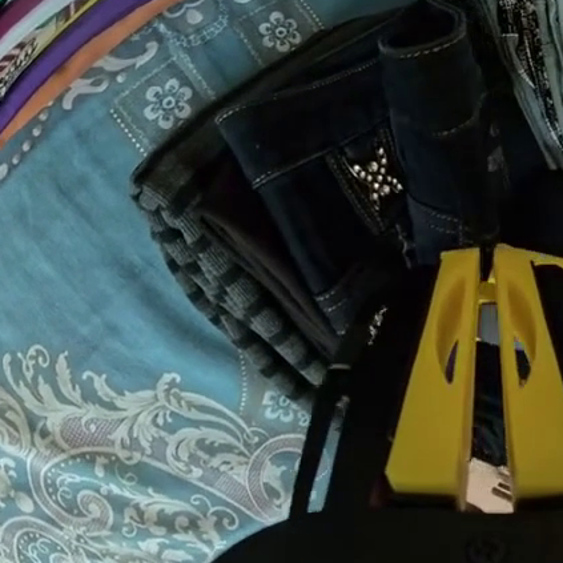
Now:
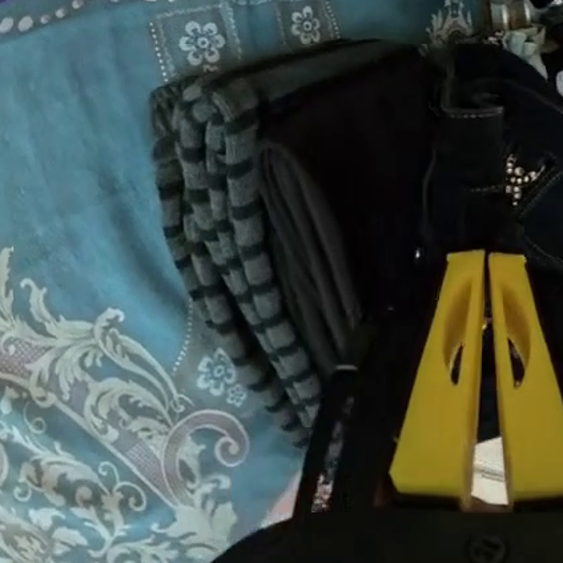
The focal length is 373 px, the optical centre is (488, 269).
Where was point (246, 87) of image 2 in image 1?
[176, 161]
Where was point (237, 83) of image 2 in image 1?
[168, 159]
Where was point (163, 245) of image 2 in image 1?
[193, 308]
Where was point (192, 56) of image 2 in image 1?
[162, 121]
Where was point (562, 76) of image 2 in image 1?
out of view
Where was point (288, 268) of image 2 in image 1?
[291, 315]
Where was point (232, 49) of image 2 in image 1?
[201, 94]
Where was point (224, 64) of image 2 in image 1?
[195, 113]
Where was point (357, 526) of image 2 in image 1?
on the gripper
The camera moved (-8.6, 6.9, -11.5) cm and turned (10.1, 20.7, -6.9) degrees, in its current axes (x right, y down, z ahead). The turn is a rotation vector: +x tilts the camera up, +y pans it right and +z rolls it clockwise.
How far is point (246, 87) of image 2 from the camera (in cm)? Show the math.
In image 1: (176, 161)
Lens distortion: too large to triangulate
Depth ≈ 24.9 cm
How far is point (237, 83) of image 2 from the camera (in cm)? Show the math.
In image 1: (168, 159)
Lens distortion: too large to triangulate
Depth ≈ 24.4 cm
